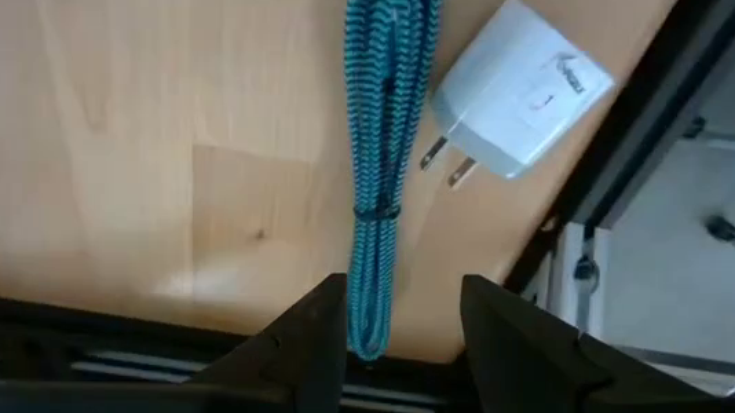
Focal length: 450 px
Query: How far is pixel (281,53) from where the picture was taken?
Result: Somewhere near 13.8 cm.
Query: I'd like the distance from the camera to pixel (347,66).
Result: Approximately 12.9 cm.
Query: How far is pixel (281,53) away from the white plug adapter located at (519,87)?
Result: Looks like 7.1 cm.
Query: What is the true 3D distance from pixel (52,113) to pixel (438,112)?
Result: Just about 12.8 cm.
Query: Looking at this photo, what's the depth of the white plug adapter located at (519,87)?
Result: Close to 11.9 cm.
